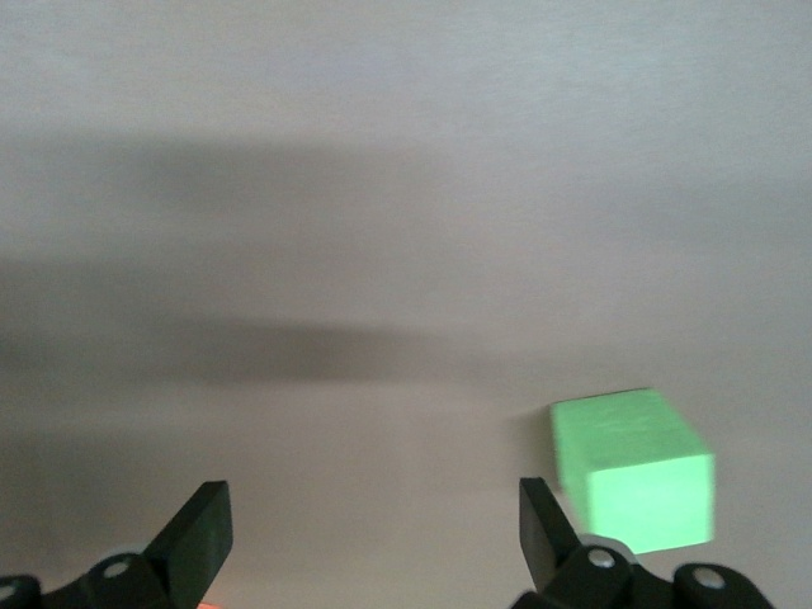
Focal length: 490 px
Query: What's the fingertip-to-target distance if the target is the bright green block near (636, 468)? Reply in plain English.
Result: Straight-line range from the fingertips to the bright green block near (636, 468): 14.3 centimetres.
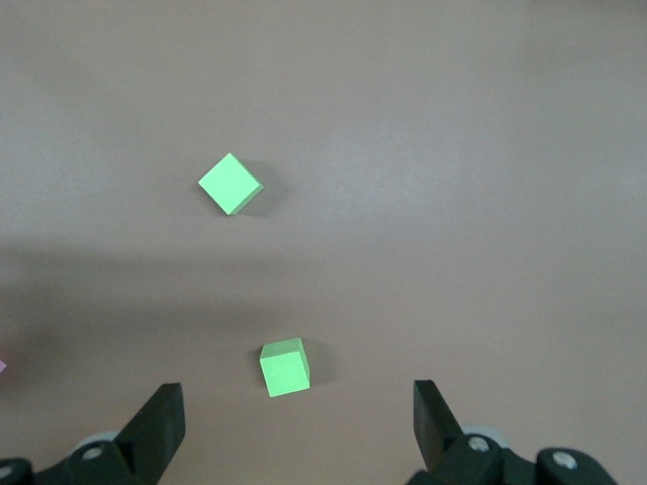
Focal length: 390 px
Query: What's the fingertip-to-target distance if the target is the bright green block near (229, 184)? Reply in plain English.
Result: Straight-line range from the fingertips to the bright green block near (229, 184): 41.1 centimetres.
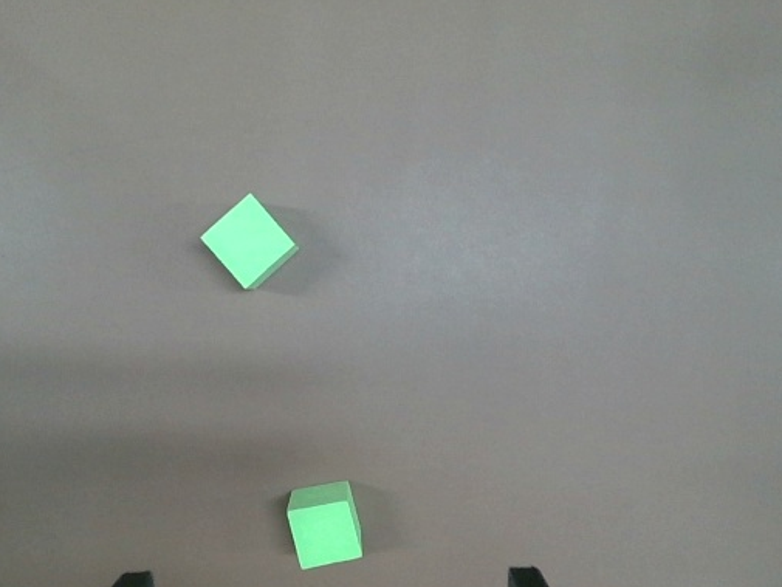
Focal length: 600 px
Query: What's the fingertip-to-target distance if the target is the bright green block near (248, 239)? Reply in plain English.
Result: Straight-line range from the fingertips to the bright green block near (248, 239): 41.1 centimetres.
